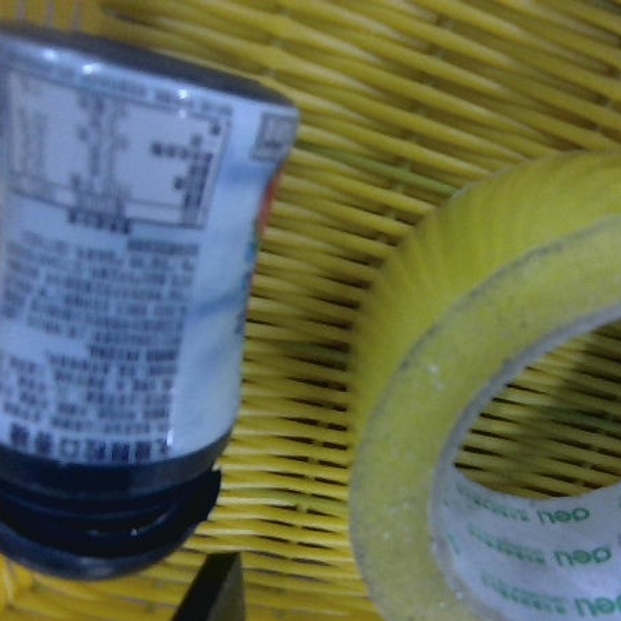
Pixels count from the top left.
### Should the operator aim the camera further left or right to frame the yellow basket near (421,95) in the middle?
right

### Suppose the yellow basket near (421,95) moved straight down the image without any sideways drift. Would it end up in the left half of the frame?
no

